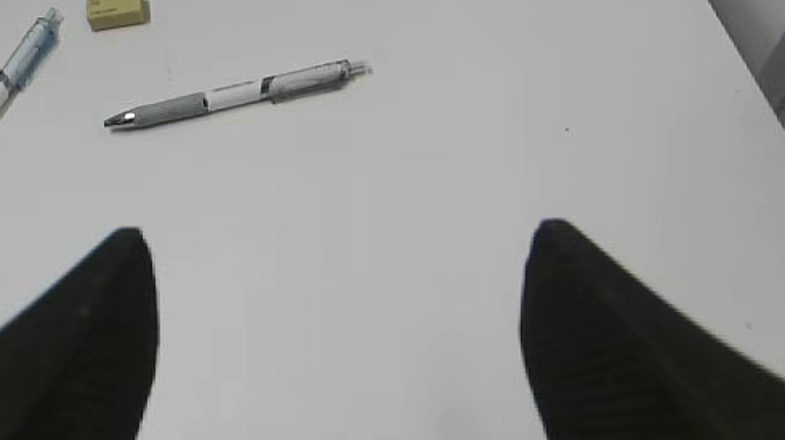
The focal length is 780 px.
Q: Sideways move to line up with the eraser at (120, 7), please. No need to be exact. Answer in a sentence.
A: Seen from the wrist camera, the eraser at (120, 7) is offset from the fingertips by 12cm left.
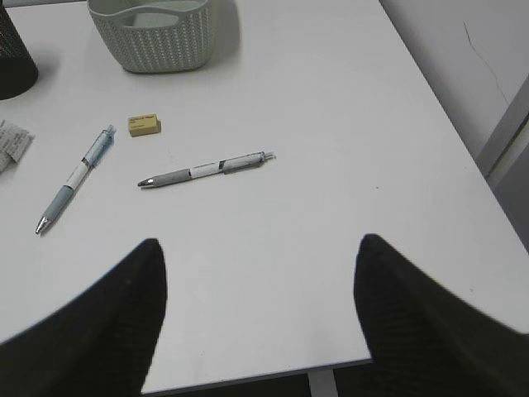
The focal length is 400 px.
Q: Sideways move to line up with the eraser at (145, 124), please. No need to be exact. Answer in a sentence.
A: Seen from the wrist camera, the eraser at (145, 124) is offset from the fingertips by 13cm left.
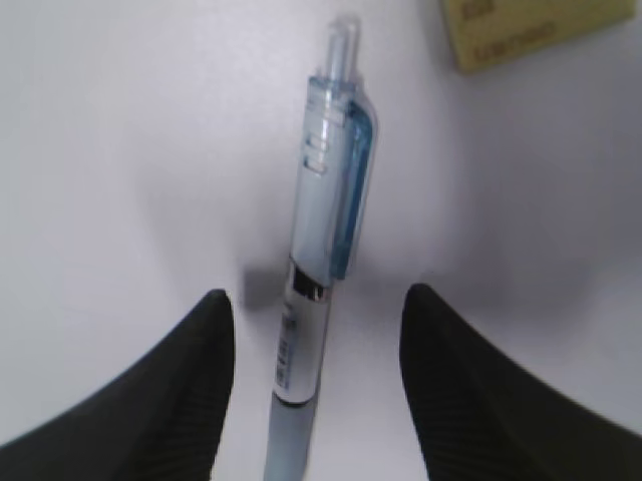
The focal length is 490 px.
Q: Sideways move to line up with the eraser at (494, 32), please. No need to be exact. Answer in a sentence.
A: Seen from the wrist camera, the eraser at (494, 32) is offset from the fingertips by 3cm right.
